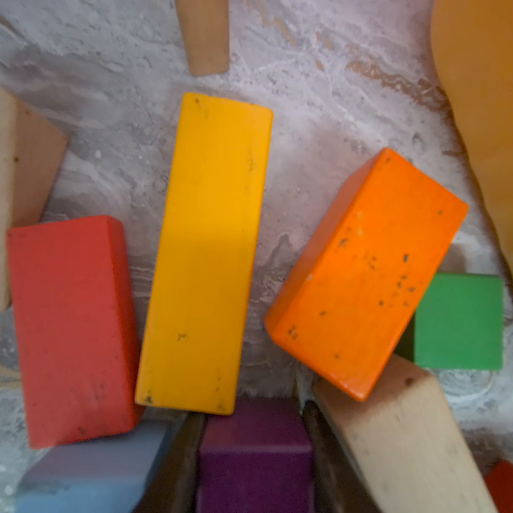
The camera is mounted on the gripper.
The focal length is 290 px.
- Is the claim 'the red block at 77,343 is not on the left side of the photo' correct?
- No.
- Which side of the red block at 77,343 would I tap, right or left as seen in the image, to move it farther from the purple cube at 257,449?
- Right.
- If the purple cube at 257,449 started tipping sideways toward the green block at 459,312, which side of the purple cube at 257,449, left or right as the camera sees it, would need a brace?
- Right.
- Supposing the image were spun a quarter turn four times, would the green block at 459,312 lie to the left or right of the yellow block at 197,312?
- Right.
